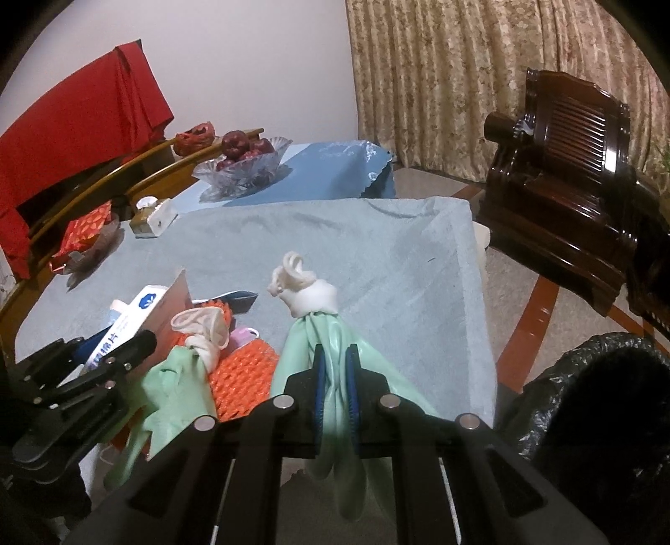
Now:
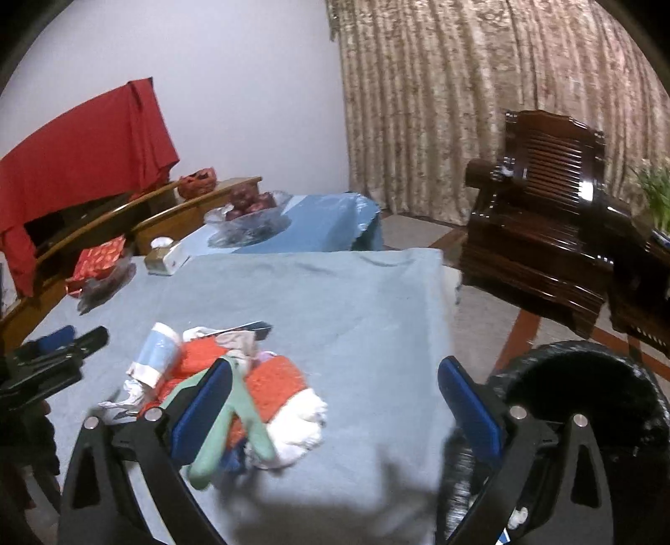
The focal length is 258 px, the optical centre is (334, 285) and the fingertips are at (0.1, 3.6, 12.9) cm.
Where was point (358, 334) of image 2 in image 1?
[367, 307]
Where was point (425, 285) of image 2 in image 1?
[455, 245]
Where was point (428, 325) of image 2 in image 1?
[462, 299]
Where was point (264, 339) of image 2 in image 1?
[247, 312]
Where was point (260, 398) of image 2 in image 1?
[225, 407]
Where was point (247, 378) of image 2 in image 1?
[212, 377]
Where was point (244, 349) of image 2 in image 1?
[206, 334]
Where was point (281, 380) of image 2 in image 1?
[257, 378]
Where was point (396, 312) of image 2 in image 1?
[416, 278]
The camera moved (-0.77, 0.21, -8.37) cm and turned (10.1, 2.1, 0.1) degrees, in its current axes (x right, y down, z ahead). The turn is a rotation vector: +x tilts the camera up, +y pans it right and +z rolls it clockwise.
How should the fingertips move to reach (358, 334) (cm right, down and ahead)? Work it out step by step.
In image 1: (367, 307)
Lens distortion: small
With the camera's turn undone = (367, 307) rotated by (-10.1, -2.1, -0.1) degrees = (358, 354)
Disparity in y = 354 - 334 = 20 px
Pixels from centre = 354 - 285 = 69 px
Depth = (focal length · move down - pixels from centre · move ahead) / disparity = (258 · 0.21 - 69 · (-8.37)) / 20 = (54.18 - (-577.53)) / 20 = 631.71 / 20 = 31.6 cm
Right of the camera = (x - centre x) · depth / focal length = (358 - 334) · 31.6 / 258 = 2.9 cm
Down from the camera = (y - centre y) · depth / focal length = (334 - 285) · 31.6 / 258 = 6.0 cm
From the fingertips = (right, down, depth) - fingertips = (2.9, 6.0, 31.6) - (0.1, 3.6, 12.9) = (2.8, 2.4, 18.7) cm
Would closing now pinch that exact spot? no
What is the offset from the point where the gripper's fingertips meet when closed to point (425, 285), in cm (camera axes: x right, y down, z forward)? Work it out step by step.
In image 1: (455, 245)
Lens distortion: too large to triangulate
Depth ≈ 33.8 cm
Right of the camera ≈ 12.4 cm
Down from the camera ≈ 0.0 cm
From the fingertips = (right, down, depth) - fingertips = (12.4, 0.0, 33.8) - (0.1, 3.6, 12.9) = (12.3, -3.6, 20.9) cm
Would closing now pinch that exact spot? no
